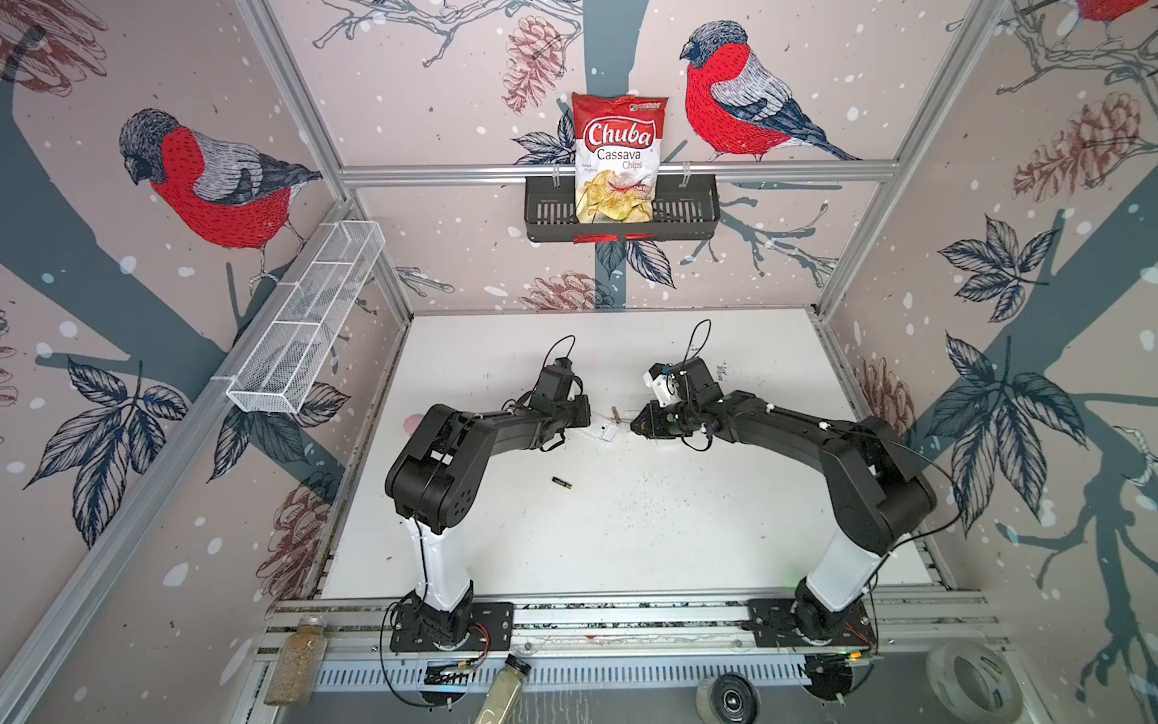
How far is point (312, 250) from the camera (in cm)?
85.6
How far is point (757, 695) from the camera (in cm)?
58.7
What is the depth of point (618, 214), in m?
0.89
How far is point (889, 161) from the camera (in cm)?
94.0
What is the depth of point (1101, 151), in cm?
57.1
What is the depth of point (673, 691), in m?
0.69
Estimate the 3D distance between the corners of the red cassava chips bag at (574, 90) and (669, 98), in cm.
18.4
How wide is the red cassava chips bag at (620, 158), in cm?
17.2
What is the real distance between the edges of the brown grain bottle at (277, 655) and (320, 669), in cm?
6.7
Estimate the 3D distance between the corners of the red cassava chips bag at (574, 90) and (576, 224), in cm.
24.4
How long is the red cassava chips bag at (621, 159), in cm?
24.2
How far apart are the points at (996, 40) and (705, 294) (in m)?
0.72
